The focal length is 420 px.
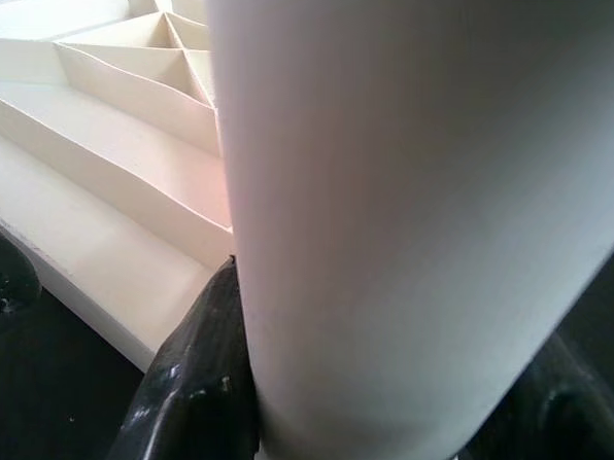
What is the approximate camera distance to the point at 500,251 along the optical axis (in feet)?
0.165

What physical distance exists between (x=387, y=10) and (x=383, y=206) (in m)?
0.021

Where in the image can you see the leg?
[417,202]

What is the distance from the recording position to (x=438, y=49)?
1.54 inches

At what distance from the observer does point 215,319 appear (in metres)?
0.064

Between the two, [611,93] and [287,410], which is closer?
[611,93]

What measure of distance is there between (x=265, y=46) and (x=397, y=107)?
0.016 meters

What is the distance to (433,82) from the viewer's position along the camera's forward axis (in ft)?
0.133

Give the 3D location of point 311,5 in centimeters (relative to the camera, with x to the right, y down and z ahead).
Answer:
(0.0, -2.2, 4.1)

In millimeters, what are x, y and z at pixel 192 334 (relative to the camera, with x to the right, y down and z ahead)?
(-17, 16, 63)

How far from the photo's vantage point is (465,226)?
0.048m

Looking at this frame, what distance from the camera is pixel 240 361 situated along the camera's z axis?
0.061m

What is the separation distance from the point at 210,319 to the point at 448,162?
0.137 feet

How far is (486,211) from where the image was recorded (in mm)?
47

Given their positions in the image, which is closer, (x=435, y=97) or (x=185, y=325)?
(x=435, y=97)

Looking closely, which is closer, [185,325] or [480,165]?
[480,165]

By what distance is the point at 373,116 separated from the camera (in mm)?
44
